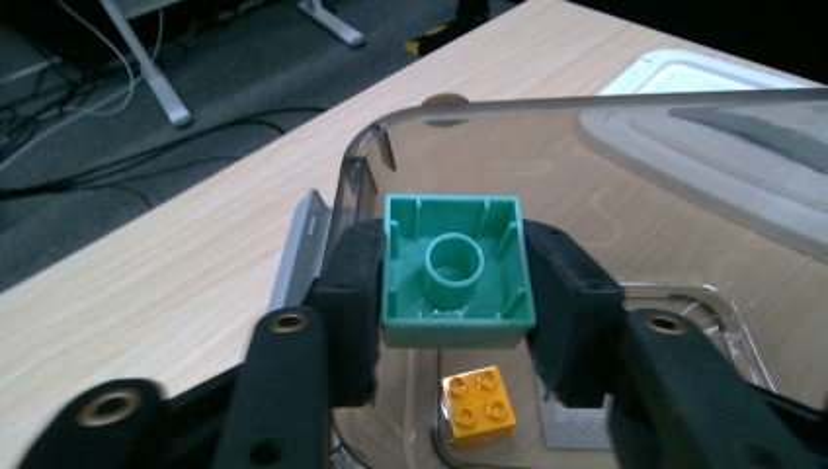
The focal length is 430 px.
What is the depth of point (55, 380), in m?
0.27
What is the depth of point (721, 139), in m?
0.20
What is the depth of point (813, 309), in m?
0.26
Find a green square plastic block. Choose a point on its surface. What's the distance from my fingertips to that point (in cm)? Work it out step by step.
Where the fingertips would meet: at (449, 262), depth ≈ 11.4 cm
Green square plastic block: at (457, 303), depth ≈ 9.7 cm
Forward = object depth − fingertip depth = 9.7 − 11.4 = -1.7 cm
Right of the fingertips ≈ 0.0 cm
Down from the fingertips ≈ 0.8 cm
Total distance = √(forward² + right² + down²) = √((-1.7)² + 0.0² + 0.8²) = 1.9 cm
